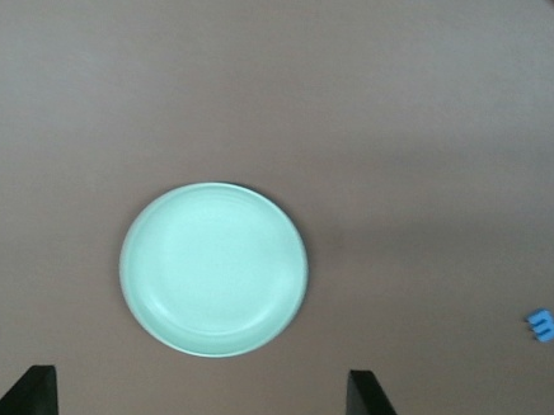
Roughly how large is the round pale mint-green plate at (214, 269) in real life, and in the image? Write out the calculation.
Real size: about 20.3 cm
Edge pixels: (120, 270), (306, 270)
Size in the image = 306 - 120 = 186 px
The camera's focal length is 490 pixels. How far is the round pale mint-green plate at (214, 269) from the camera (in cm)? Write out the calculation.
Depth = focal length * real size / size in the image = 490 * 20.3 / 186 = 53.5 cm
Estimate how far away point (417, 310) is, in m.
0.58
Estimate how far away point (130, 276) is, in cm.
54.2
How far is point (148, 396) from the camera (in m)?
0.59
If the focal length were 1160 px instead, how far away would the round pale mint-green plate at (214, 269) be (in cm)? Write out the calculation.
Depth = focal length * real size / size in the image = 1160 * 20.3 / 186 = 126.6 cm
